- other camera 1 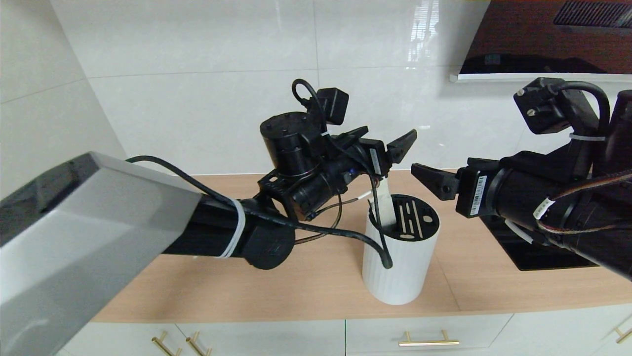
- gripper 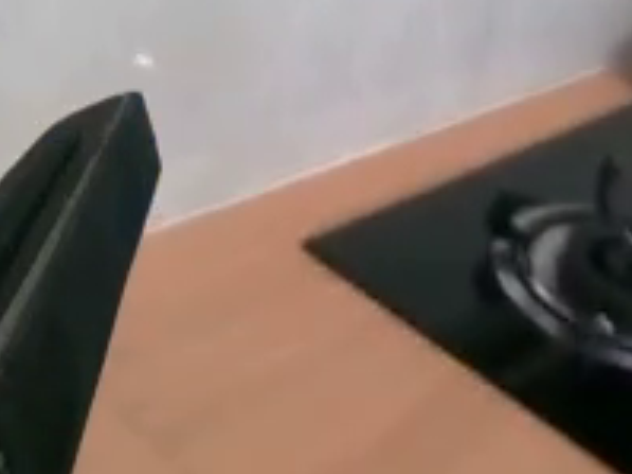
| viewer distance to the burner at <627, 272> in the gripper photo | 74.5 centimeters. |
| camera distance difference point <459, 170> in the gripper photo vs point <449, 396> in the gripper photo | 24.6 centimeters. |
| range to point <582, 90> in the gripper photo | 106.6 centimeters. |
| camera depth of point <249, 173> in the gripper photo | 82.0 centimeters. |
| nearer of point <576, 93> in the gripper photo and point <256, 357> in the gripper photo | Point <256, 357> in the gripper photo. |
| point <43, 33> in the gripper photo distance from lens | 63.4 centimeters. |
